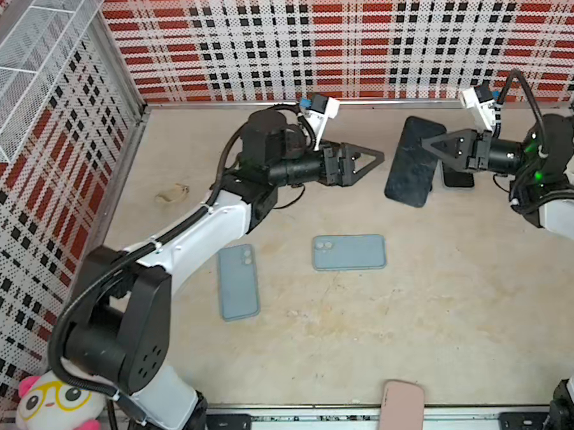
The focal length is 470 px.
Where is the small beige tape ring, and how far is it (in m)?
(178, 195), 1.041 m
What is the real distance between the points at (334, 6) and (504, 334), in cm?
76.7
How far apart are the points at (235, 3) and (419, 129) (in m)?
0.542
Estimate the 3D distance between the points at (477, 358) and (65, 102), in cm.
95.3
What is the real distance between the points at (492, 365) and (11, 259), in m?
0.859
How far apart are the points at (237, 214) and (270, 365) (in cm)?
37.2
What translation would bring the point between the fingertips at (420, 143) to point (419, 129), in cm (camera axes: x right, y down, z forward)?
-0.1, -2.4, 0.3
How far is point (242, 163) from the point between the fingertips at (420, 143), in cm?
29.5
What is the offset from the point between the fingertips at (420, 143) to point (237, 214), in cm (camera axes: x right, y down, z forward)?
-26.8, 9.5, -17.1
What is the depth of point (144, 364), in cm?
46.3
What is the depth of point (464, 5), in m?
1.063
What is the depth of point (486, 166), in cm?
72.2
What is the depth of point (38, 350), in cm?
87.3
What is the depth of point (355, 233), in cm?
98.4
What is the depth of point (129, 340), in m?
0.450
